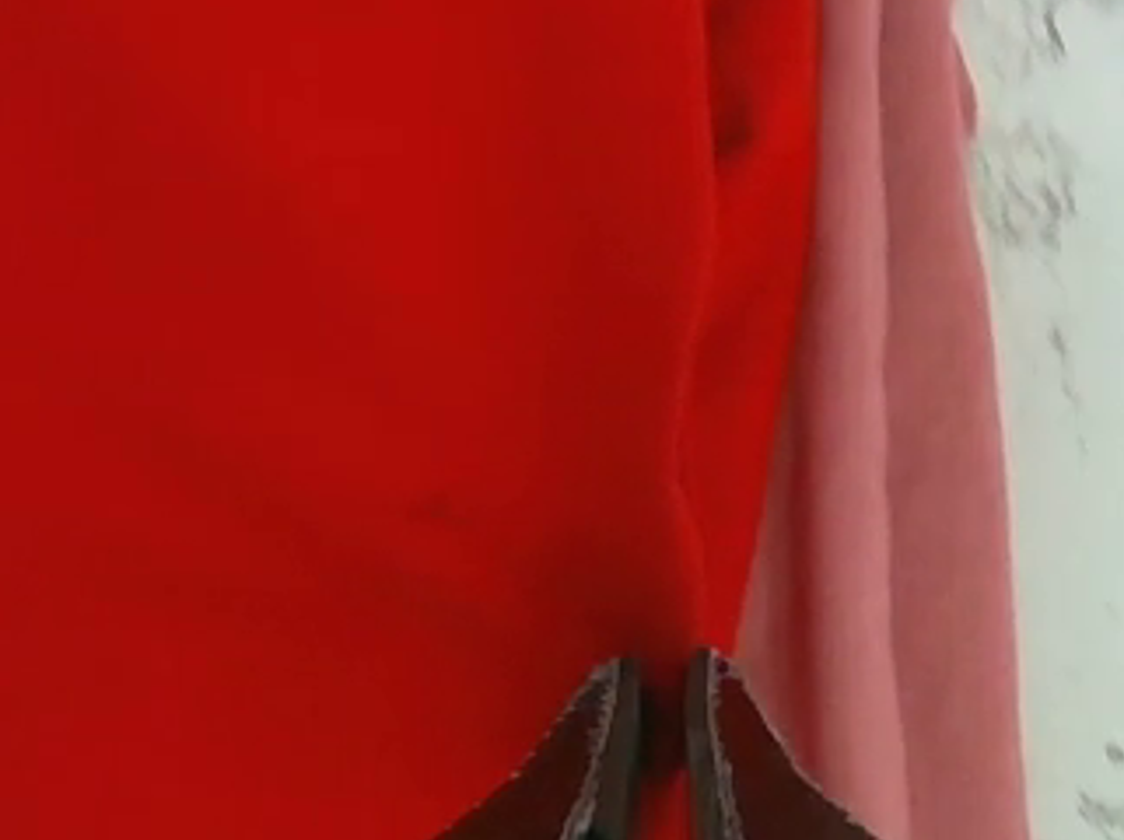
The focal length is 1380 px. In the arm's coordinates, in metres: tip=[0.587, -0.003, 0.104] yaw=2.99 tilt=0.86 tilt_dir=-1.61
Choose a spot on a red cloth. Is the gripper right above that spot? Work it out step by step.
Red cloth: at (176, 159)
Spot straight below the gripper: (681, 672)
Offset right in the picture ≈ -0.070 m
Offset up in the picture ≈ 0.067 m
Picture right, in the arm's axes = (cos(yaw), sin(yaw)) = (cos(2.99), sin(2.99)) = (-0.989, 0.151)
Picture up, in the arm's axes = (-sin(yaw), cos(yaw)) = (-0.151, -0.989)
Move = offset right × picture right + offset up × picture up = -0.070 × (-0.989, 0.151) + 0.067 × (-0.151, -0.989) = (0.059, -0.077) m
Target = tip + move = (0.587, -0.003) + (0.059, -0.077) = (0.646, -0.080) m
Distance to move = √(0.059² + (-0.077)²) = 0.097 m
Lined up (within 0.02 m)? 0.097 ≥ 0.02, so no
